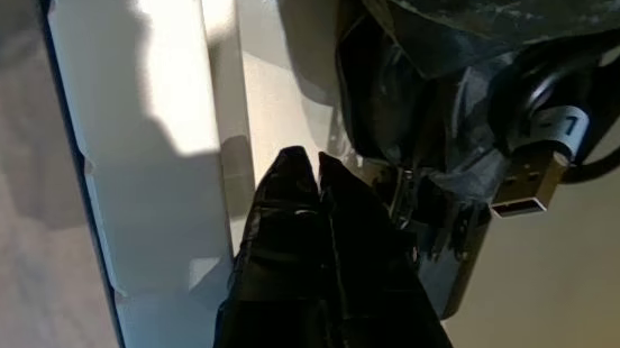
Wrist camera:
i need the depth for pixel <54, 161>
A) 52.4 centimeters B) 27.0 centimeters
A) 52.4 centimeters
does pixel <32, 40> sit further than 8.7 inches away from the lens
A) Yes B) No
A) Yes
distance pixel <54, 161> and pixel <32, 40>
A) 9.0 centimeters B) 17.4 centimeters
A) 9.0 centimeters
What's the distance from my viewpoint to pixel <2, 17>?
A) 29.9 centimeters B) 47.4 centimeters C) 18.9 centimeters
B) 47.4 centimeters
